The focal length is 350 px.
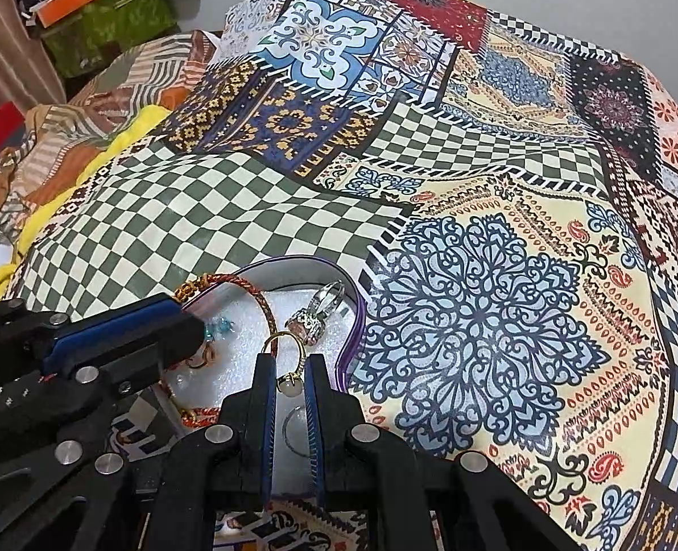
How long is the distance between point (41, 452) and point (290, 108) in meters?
0.321

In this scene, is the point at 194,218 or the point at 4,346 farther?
the point at 194,218

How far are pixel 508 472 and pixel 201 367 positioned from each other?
139 mm

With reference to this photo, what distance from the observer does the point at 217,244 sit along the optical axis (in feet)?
0.628

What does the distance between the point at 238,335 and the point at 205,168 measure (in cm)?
13.8

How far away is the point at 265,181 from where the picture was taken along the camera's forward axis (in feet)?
0.765

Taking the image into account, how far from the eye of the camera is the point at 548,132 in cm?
28.8

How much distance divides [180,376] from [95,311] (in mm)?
78

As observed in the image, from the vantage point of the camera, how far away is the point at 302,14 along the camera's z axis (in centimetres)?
31.2

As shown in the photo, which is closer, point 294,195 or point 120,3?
point 294,195

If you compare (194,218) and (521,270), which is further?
(194,218)

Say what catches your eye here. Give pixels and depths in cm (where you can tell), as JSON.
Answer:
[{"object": "purple-rimmed tray", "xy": [355, 302], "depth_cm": 14.2}, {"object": "gold ring", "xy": [289, 359]}]

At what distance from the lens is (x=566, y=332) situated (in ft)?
0.479

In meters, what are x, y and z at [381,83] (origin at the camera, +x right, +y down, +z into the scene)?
(0.049, -0.192, 0.316)

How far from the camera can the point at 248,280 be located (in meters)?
0.153

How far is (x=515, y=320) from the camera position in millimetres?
154

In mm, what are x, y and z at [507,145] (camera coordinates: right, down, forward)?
(155, -114, 275)

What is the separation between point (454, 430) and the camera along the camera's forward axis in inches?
5.35
